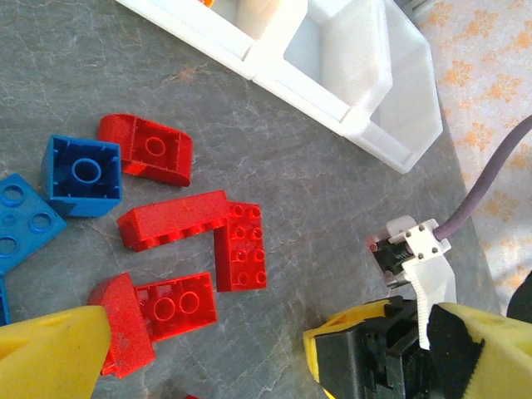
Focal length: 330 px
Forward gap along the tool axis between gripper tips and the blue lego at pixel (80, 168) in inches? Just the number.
3
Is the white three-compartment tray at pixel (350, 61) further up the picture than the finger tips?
yes
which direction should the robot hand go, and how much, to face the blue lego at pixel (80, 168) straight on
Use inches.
4 left, 1 up
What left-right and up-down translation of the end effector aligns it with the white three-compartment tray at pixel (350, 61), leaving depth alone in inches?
4 right, 2 up
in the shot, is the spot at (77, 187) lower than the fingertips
no
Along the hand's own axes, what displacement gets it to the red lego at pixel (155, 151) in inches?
3 left, 0 up, 5 forward
